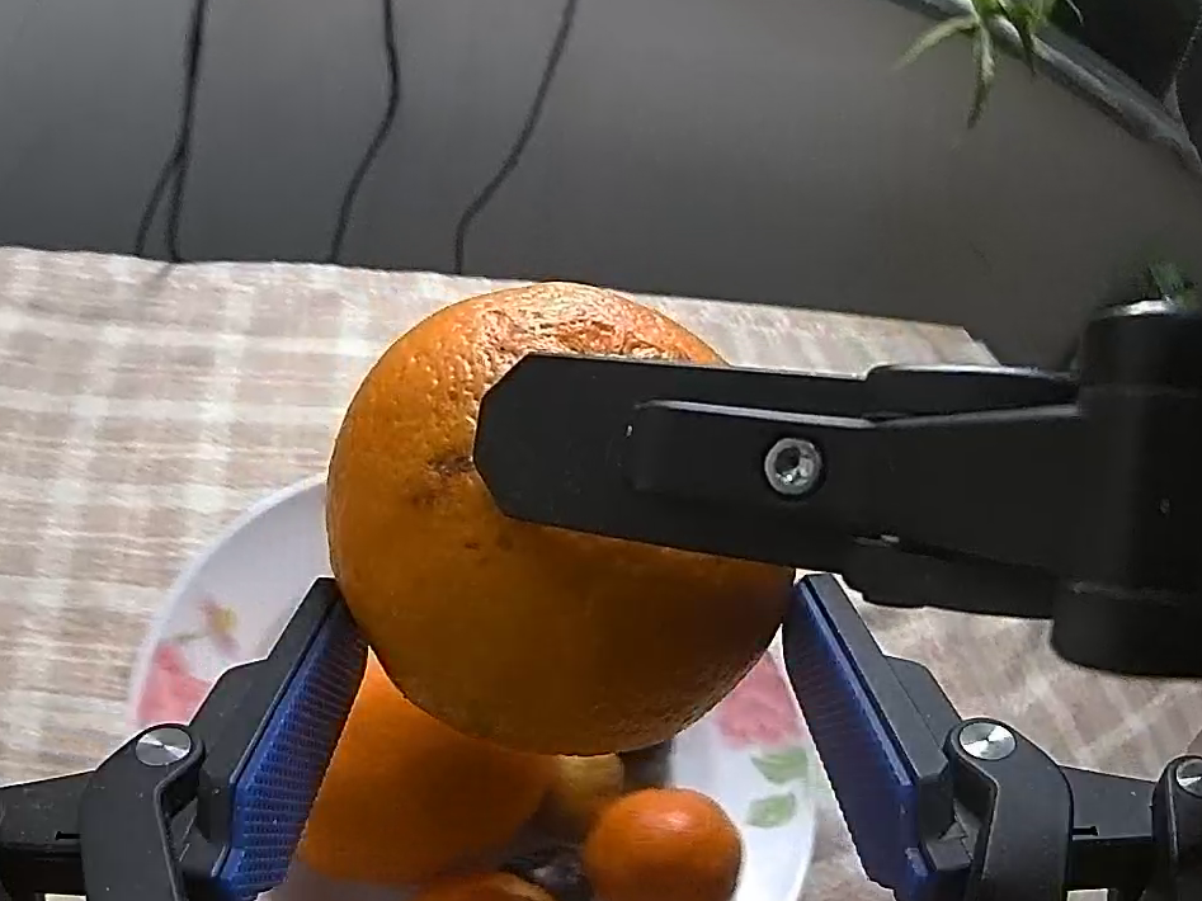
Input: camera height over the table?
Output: 8.4 inches
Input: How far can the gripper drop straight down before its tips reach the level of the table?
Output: 4.1 inches
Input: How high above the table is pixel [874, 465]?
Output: 6.8 inches
